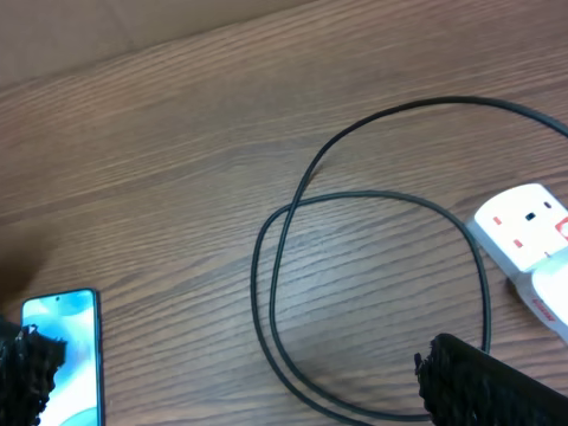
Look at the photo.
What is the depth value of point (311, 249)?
Approx. 13.7 inches
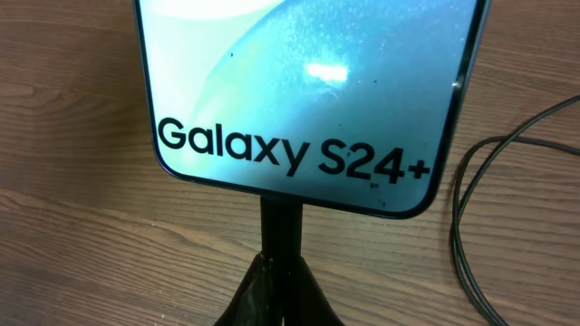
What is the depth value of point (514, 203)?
Approx. 10.6 inches
